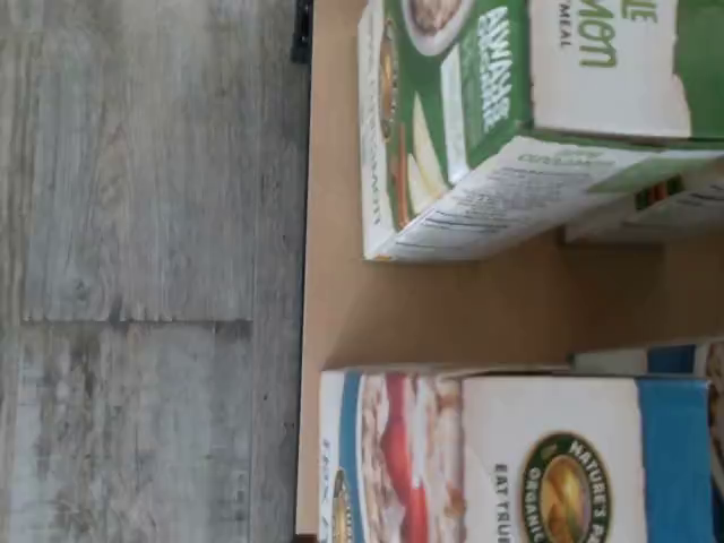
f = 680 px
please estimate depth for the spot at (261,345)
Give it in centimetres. About 42.2 centimetres from the camera.
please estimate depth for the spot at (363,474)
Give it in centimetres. The spot at (363,474) sits about 22.9 centimetres away.
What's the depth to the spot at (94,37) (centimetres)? 43.3 centimetres or so.
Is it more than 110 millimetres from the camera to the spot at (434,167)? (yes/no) yes
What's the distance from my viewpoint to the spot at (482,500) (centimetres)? Estimated at 14.6 centimetres.
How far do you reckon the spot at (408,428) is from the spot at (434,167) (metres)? That's roughly 0.087 metres.
